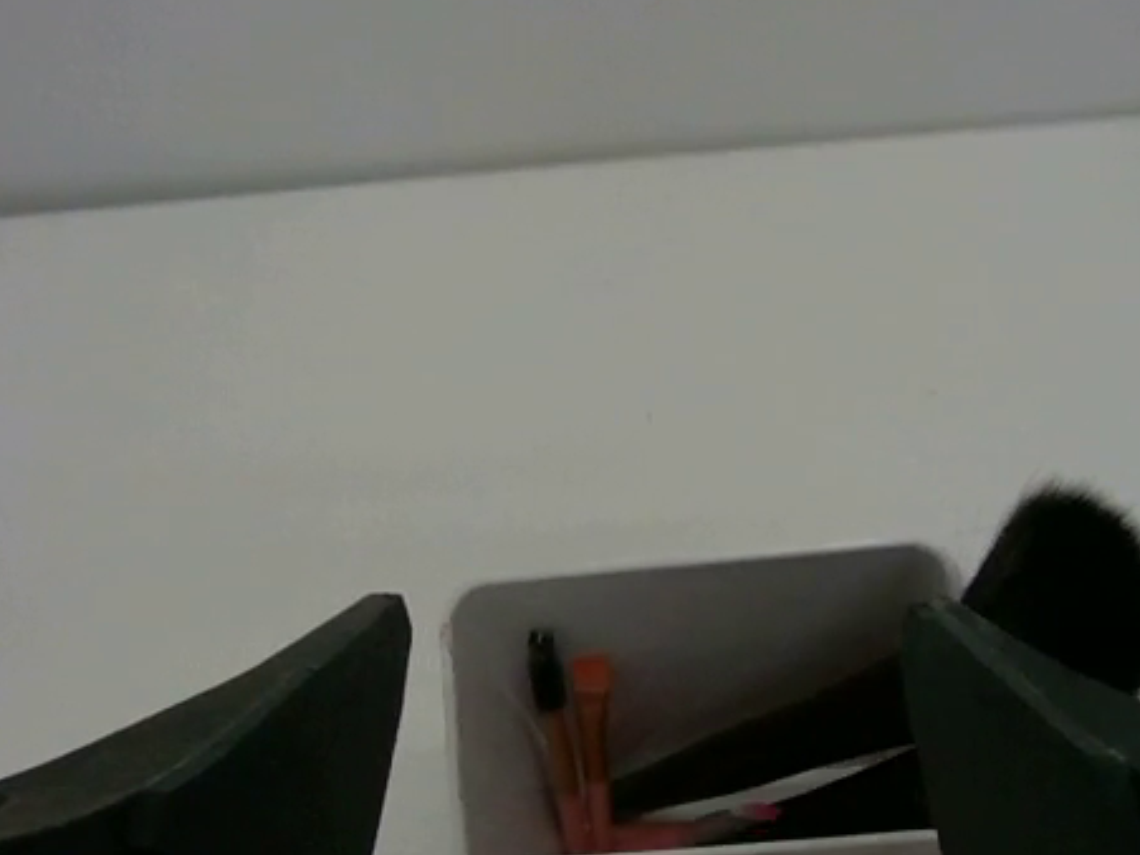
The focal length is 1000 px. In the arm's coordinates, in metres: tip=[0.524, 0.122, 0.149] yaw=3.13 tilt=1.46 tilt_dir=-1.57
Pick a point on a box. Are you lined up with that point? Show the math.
Box: at (714, 643)
Where the gripper would land if lowered straight down: (713, 804)
Offset right in the picture ≈ 0.004 m
Offset up in the picture ≈ 0.021 m
Picture right, in the arm's axes = (cos(yaw), sin(yaw)) = (cos(3.13), sin(3.13)) = (-1.000, 0.012)
Picture up, in the arm's axes = (-sin(yaw), cos(yaw)) = (-0.012, -1.000)
Move = offset right × picture right + offset up × picture up = 0.004 × (-1.000, 0.012) + 0.021 × (-0.012, -1.000) = (-0.004, -0.021) m
Target = tip + move = (0.524, 0.122) + (-0.004, -0.021) = (0.520, 0.101) m
Length of the move = √((-0.004)² + (-0.021)²) = 0.021 m
Lined up (within 0.02 m)? 0.021 ≥ 0.02, so no
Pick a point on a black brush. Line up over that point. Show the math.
Black brush: at (1067, 580)
Where the gripper would land if lowered straight down: (713, 804)
Offset right in the picture ≈ 0.061 m
Offset up in the picture ≈ 0.003 m
Picture right, in the arm's axes = (cos(yaw), sin(yaw)) = (cos(3.13), sin(3.13)) = (-1.000, 0.012)
Picture up, in the arm's axes = (-sin(yaw), cos(yaw)) = (-0.012, -1.000)
Move = offset right × picture right + offset up × picture up = 0.061 × (-1.000, 0.012) + 0.003 × (-0.012, -1.000) = (-0.061, -0.002) m
Target = tip + move = (0.524, 0.122) + (-0.061, -0.002) = (0.463, 0.120) m
Length of the move = √((-0.061)² + (-0.002)²) = 0.061 m
Lined up before moving (within 0.02 m)? 0.061 ≥ 0.02, so no
